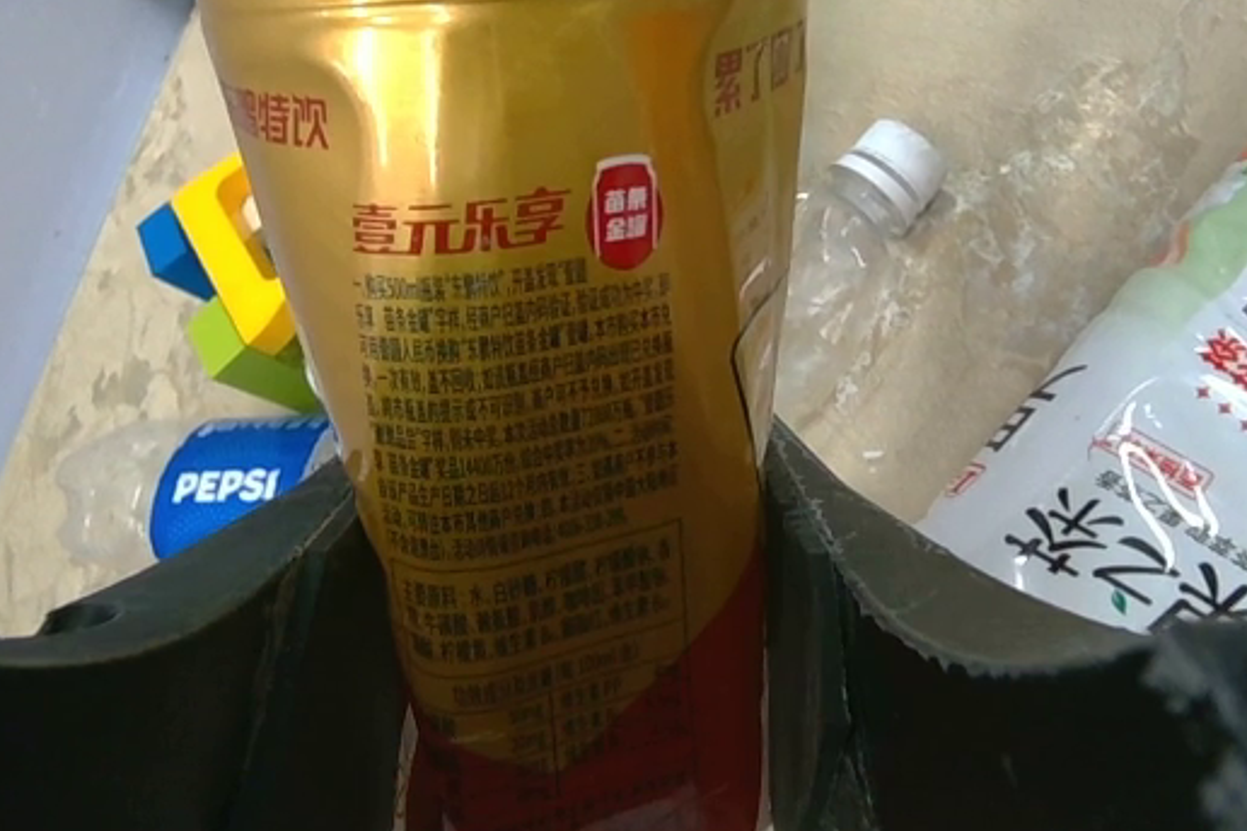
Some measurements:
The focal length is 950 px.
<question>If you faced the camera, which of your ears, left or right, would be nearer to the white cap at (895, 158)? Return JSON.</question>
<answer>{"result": "left"}</answer>
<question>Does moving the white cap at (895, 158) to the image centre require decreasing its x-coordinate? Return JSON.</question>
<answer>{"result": "yes"}</answer>
